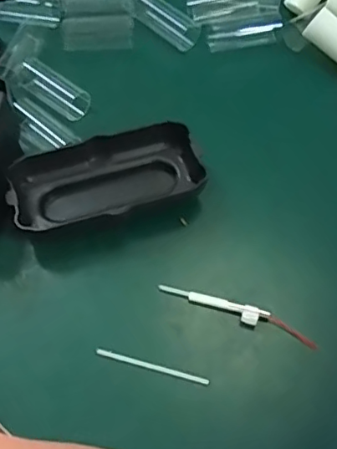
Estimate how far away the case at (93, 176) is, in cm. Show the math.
Opposite edges: (6, 200), (197, 157)
Physical size ≈ 11.8 cm
Size in the image = √((197 − 6)² + (200 − 157)²) = 196 px
Focal length ≈ 550 px
Distance from the camera = focal length × physical size ÷ size in the image = 550 × 11.8 ÷ 196 = 33.1 cm
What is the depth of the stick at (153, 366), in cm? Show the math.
Opposite edges: (95, 351), (210, 383)
Physical size ≈ 6.3 cm
Size in the image = √((210 − 95)² + (383 − 351)²) = 119 px
Distance from the camera = focal length × physical size ÷ size in the image = 550 × 6.3 ÷ 119 = 29.1 cm
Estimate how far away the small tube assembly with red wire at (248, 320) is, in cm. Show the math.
Opposite edges: (158, 288), (316, 345)
Physical size ≈ 9.2 cm
Size in the image = √((316 − 158)² + (345 − 288)²) = 168 px
Distance from the camera = focal length × physical size ÷ size in the image = 550 × 9.2 ÷ 168 = 30.1 cm
